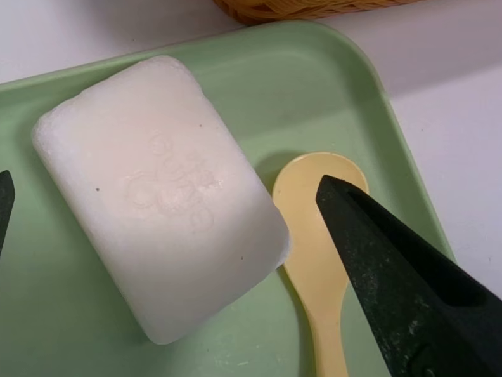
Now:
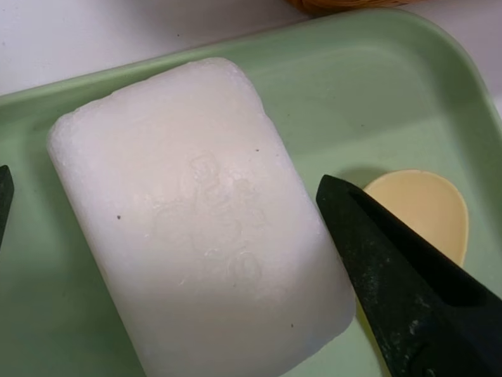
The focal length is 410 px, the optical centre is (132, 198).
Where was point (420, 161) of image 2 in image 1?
[333, 146]
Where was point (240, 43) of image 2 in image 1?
[184, 47]
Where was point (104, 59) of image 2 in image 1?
[70, 58]
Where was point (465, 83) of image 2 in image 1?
[367, 82]
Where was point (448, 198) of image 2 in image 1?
[350, 175]
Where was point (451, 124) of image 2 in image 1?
[358, 116]
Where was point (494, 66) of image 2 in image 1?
[395, 70]
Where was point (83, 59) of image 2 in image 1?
[53, 59]
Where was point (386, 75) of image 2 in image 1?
[306, 75]
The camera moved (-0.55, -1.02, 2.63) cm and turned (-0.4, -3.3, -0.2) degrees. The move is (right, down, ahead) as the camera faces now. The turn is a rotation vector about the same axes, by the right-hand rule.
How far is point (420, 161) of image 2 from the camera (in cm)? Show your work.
Match in image 1: (333, 146)
Lens distortion: small
Corrected for the turn = (333, 146) rotated by (0.4, 3.3, 0.2) degrees = (364, 142)
Shift in x = 364 − 420 = -56 px
Pixels from centre = 364 − 132 = 232 px
Depth = (focal length × move right − pixels from centre × move ahead) / shift = (410 × (-0.55) − 232 × 2.63) / (-56) = (-225.5 − 610.16) / (-56) = -835.66 / (-56) = 14.9 cm
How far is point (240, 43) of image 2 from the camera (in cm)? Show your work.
Match in image 1: (184, 47)
Lens distortion: small
Corrected for the turn = (184, 47) rotated by (0.4, 3.3, 0.2) degrees = (209, 43)
Shift in x = 209 − 240 = -31 px
Pixels from centre = 209 − 132 = 77 px
Depth = (focal length × move right − pixels from centre × move ahead) / shift = (410 × (-0.55) − 77 × 2.63) / (-31) = (-225.5 − 202.51) / (-31) = -428.01 / (-31) = 13.8 cm
